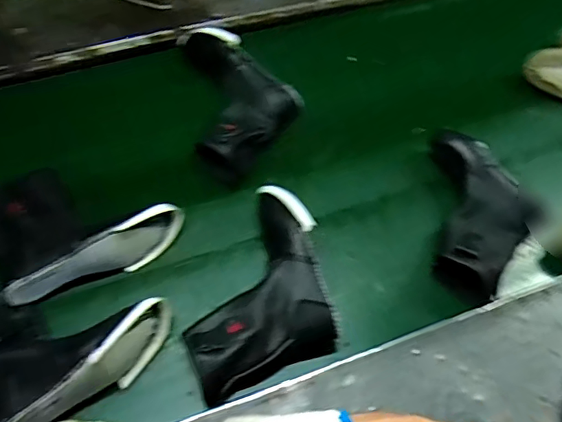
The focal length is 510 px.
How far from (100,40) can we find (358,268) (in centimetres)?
73.2

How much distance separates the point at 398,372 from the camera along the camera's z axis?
2.540 ft

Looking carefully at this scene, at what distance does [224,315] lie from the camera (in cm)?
77.9

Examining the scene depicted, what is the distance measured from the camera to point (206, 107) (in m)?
1.017

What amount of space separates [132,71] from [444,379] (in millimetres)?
811

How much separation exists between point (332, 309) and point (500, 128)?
0.656 m

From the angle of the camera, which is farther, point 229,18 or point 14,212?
point 229,18

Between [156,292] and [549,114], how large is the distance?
3.043 feet

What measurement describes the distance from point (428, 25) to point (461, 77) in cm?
18.4

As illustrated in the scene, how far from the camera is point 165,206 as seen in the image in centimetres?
87.9

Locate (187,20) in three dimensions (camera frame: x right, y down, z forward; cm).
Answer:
(-20.8, -42.6, 113.6)

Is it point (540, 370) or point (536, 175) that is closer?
point (540, 370)

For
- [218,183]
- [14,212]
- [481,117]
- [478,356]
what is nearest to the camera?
[478,356]

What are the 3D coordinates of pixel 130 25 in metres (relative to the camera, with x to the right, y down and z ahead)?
(-0.333, -0.409, 1.122)

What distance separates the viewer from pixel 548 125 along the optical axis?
113.3 centimetres

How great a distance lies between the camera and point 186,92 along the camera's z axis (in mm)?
1023

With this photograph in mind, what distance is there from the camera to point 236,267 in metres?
0.923

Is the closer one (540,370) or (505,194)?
(540,370)

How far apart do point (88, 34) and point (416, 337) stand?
911 mm

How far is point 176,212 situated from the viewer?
90.4cm

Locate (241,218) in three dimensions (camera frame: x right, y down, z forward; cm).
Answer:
(-7.5, 1.4, 96.9)

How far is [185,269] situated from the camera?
0.876 metres

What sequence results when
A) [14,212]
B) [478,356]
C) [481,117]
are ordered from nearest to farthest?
[478,356] → [14,212] → [481,117]
